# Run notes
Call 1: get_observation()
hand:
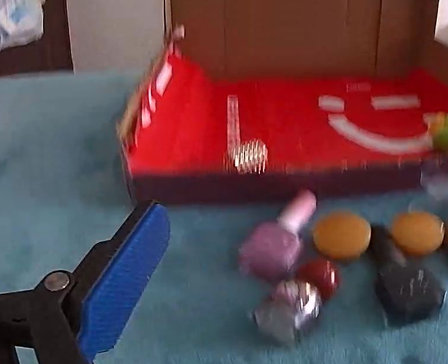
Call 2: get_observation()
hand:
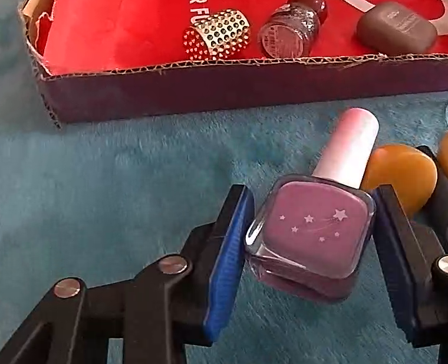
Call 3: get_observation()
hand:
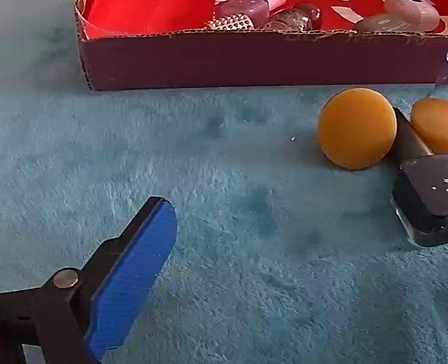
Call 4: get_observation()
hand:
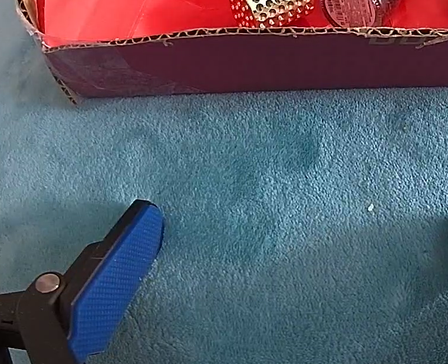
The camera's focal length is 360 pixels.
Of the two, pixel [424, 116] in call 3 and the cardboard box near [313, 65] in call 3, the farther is the cardboard box near [313, 65] in call 3.
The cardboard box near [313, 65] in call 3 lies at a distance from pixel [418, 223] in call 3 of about 11.1 cm.
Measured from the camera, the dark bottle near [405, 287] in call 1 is 17.9 cm away.
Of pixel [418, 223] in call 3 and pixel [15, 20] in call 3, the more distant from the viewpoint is pixel [15, 20] in call 3.
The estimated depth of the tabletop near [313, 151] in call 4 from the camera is 12.1 cm.
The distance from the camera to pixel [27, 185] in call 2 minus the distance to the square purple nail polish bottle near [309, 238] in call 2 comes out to 4.9 cm.
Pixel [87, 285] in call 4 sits 8.0 cm from the camera.
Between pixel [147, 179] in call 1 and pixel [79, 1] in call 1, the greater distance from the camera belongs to pixel [79, 1] in call 1.
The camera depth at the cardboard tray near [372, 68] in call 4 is 10.8 cm.
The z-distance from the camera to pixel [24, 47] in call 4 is 18.6 cm.
